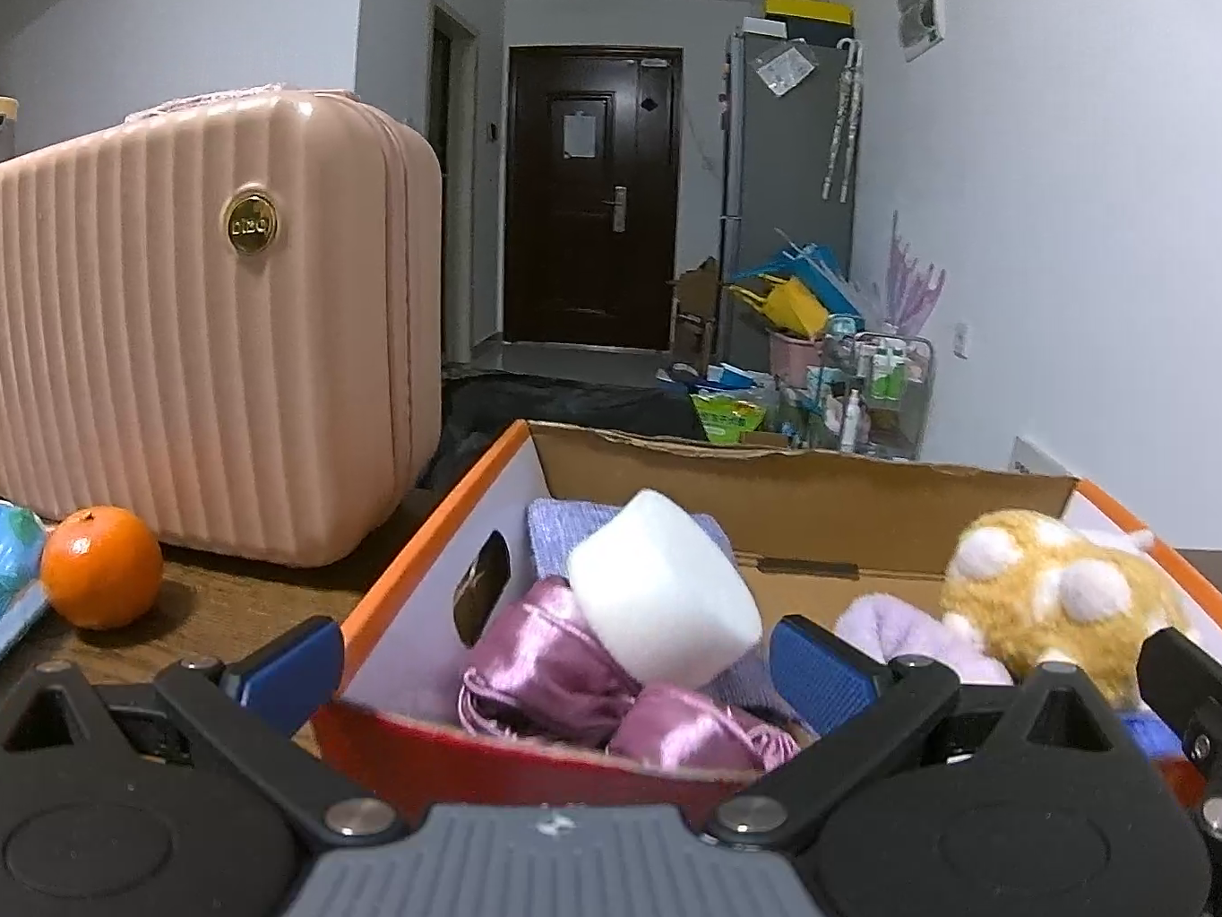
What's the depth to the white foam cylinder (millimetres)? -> Approximately 183 millimeters.
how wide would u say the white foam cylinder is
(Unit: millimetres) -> Roughly 55 millimeters.
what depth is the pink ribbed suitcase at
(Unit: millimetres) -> It's 264 millimeters away.
